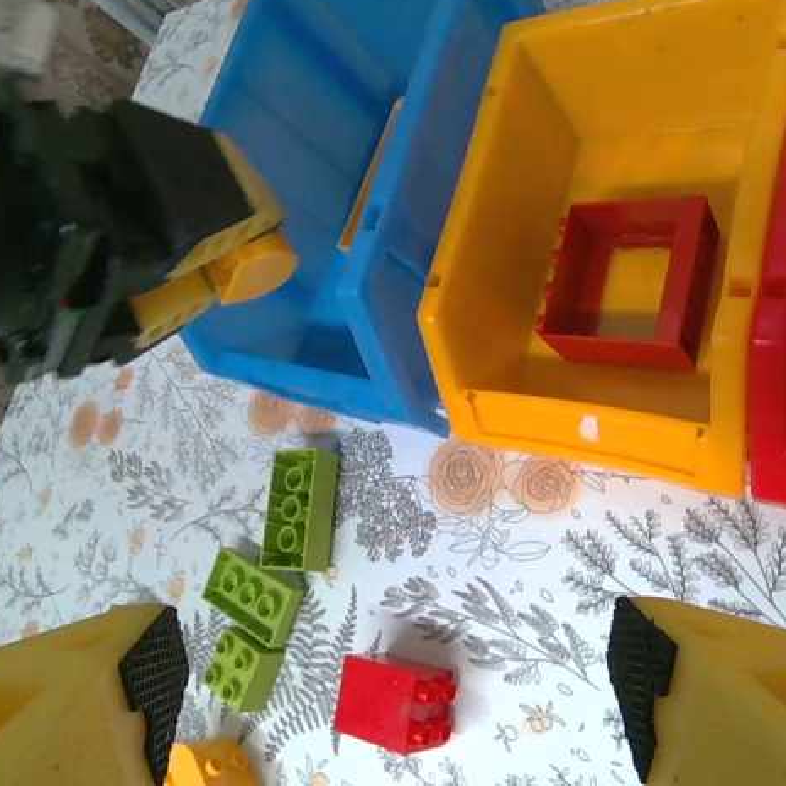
How far to the side of the end effector does the yellow bin @ 509,151 lie, in cm?

5.3cm to the right

How far to go forward till I'm level with the yellow bin @ 509,151, in cm?

23.2cm

